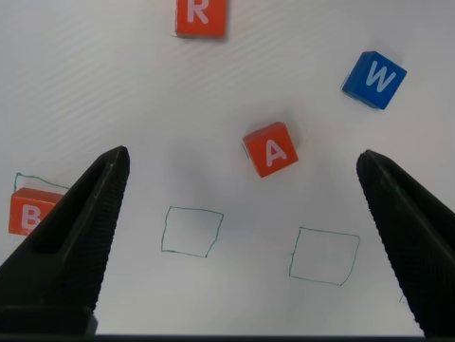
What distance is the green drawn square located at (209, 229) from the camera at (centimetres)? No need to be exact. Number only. 24
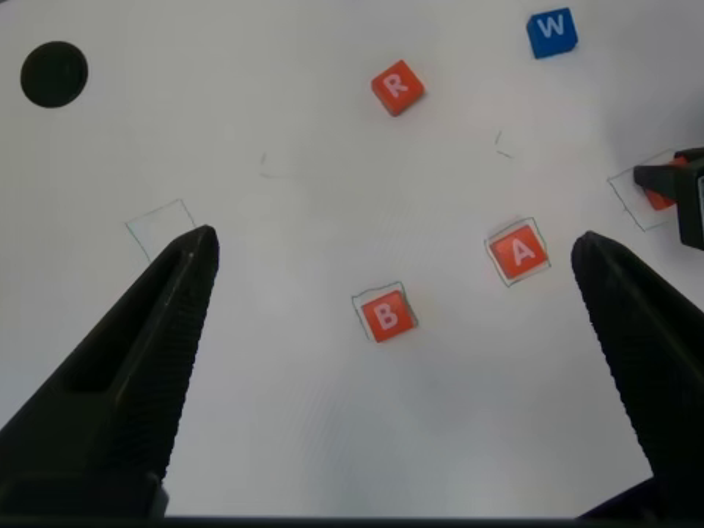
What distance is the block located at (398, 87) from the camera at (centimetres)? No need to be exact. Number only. 36
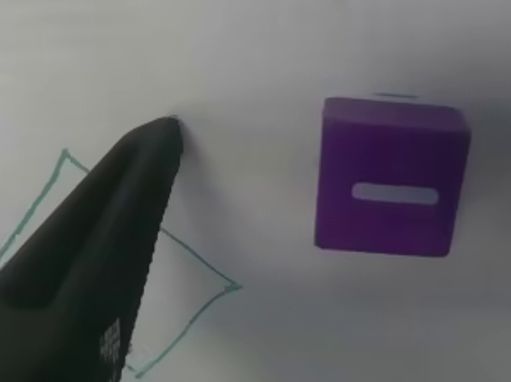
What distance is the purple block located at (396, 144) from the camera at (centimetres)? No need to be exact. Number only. 11
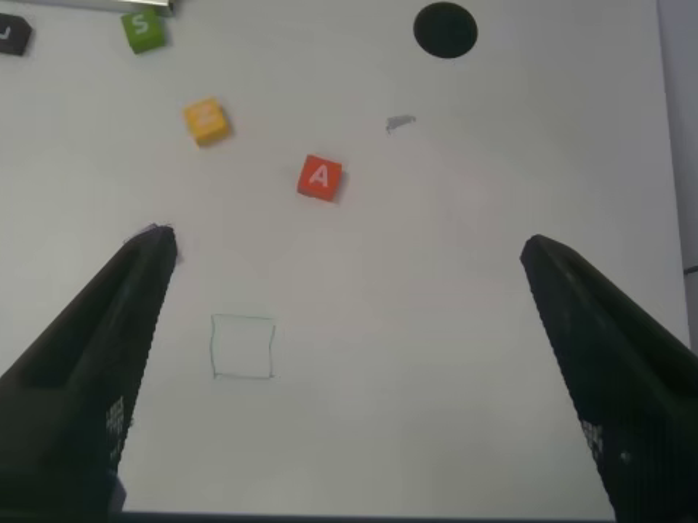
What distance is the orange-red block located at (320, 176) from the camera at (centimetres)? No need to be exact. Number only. 39
